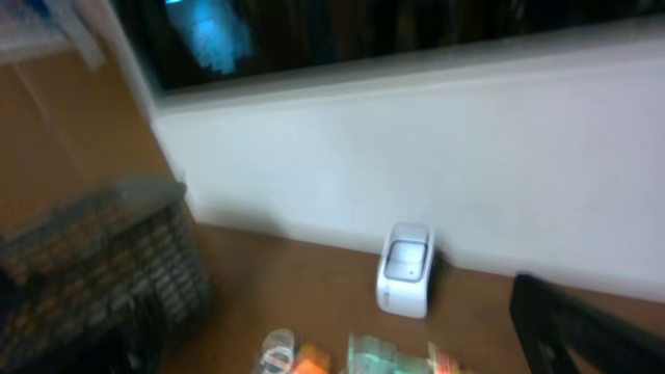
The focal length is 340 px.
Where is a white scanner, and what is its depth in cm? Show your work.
Position in the image: (407, 256)
Edges: (399, 313), (410, 224)
Apparent size = √((410 − 399)² + (313 − 224)²) = 90 px
Physical size ≈ 17.5 cm
Distance from the camera = focal length × physical size / apparent size = 340 × 17.5 / 90 = 66.1 cm
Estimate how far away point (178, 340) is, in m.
0.655
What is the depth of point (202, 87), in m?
0.929
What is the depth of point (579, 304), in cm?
7.2
